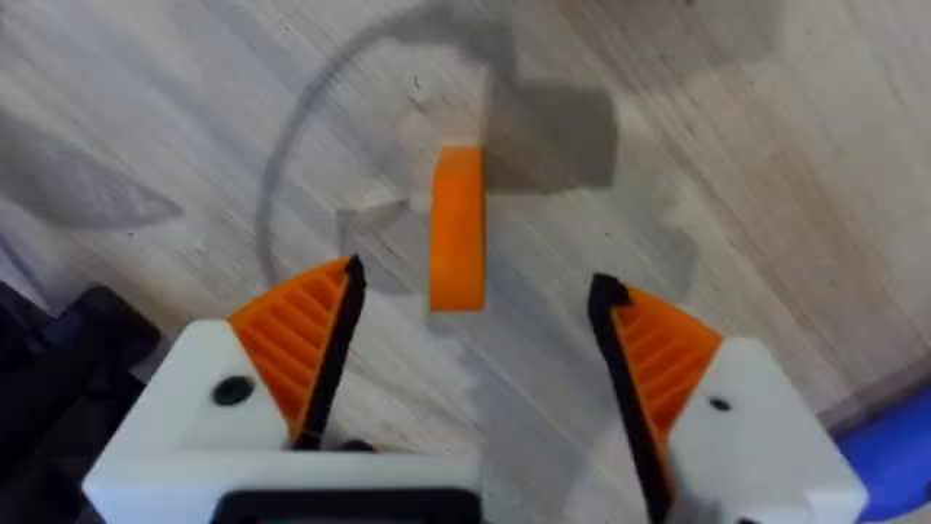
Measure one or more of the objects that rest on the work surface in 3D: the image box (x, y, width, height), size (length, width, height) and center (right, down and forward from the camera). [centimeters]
orange rectangular block: [429, 146, 55, 165], [4.1, 1.9, 8.8], [-0.2, -2.1, 22.1] cm

